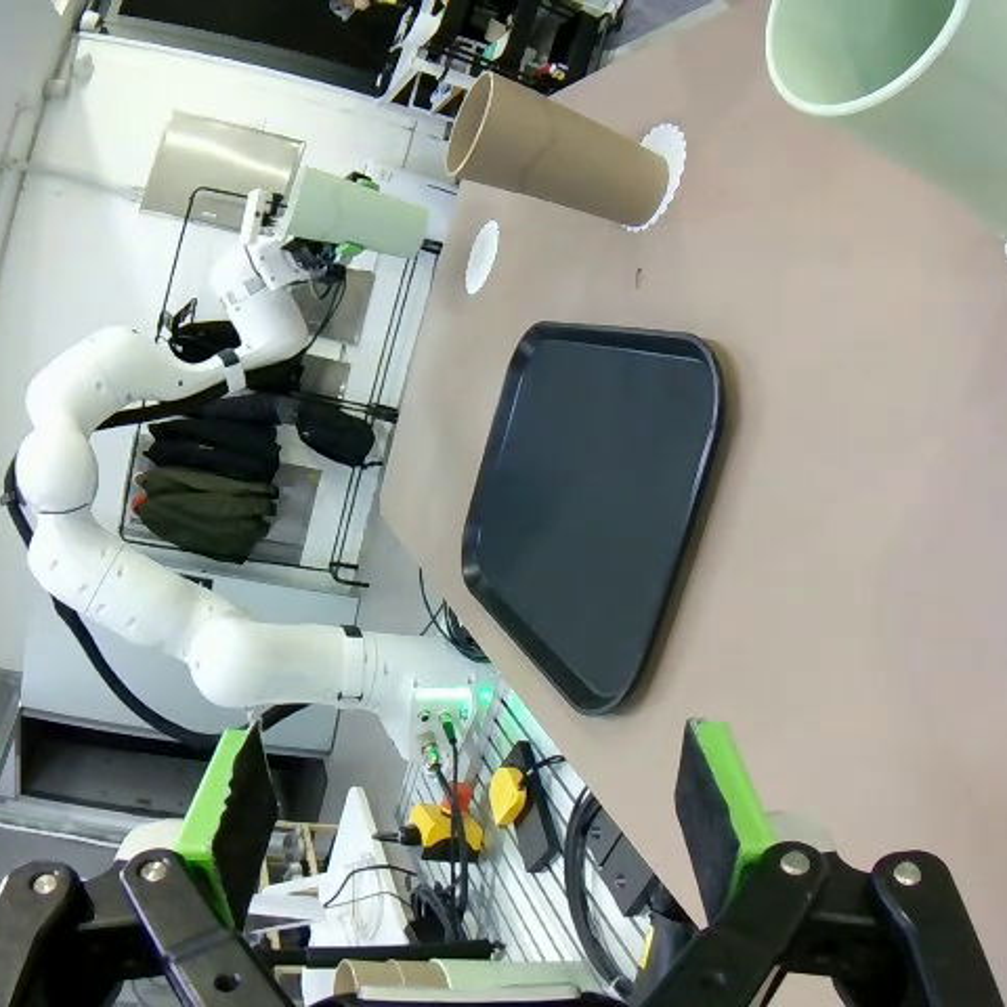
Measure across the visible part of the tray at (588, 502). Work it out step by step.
Actual span ~ 26.4 cm
Edge pixels: (542, 670), (636, 331)
Apparent span = sqrt((636 - 542)**2 + (670 - 331)**2) = 352 px
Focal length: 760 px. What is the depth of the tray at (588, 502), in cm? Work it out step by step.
Distance from the camera = focal length * actual span / apparent span = 760 * 26.4 / 352 = 57.0 cm
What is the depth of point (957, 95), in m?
0.142
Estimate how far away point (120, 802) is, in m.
4.858
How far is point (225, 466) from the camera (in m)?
3.936
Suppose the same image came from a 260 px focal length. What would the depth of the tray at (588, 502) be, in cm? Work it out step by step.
Distance from the camera = focal length * actual span / apparent span = 260 * 26.4 / 352 = 19.5 cm
